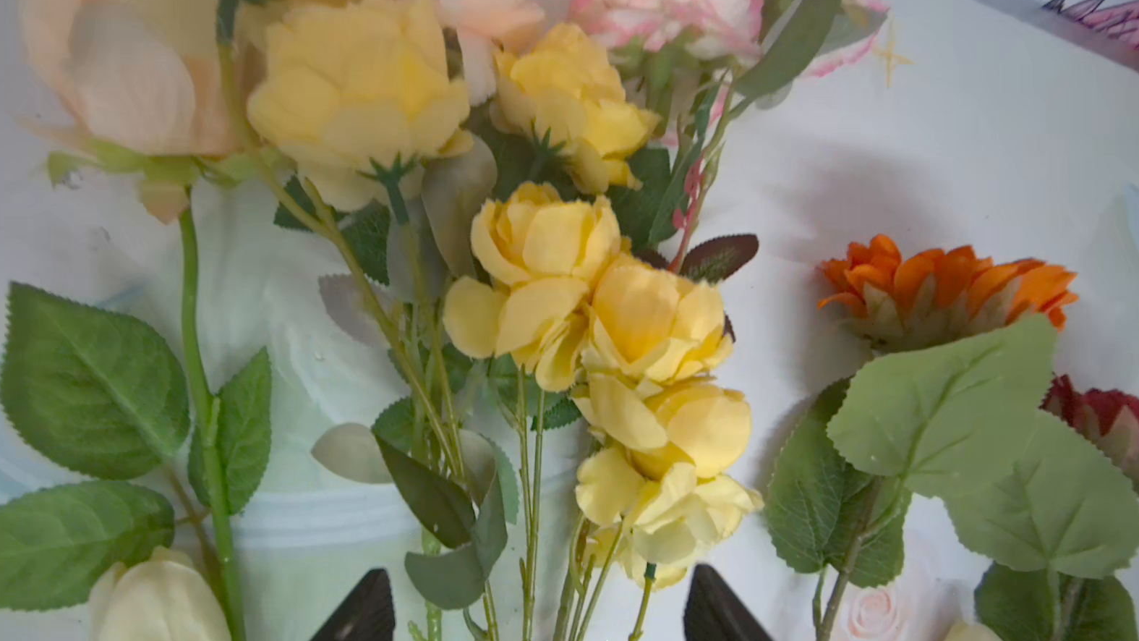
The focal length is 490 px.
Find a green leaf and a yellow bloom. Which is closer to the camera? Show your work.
Green leaf: pixel (27, 558), depth ~ 13.0 cm
Yellow bloom: pixel (562, 93), depth ~ 16.1 cm
Compare the depths: 13.0 < 16.1
Answer: green leaf
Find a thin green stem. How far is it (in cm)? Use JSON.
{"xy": [205, 404], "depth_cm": 15.9}
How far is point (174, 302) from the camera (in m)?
0.170
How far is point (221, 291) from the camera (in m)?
0.175
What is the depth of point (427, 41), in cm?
12.6
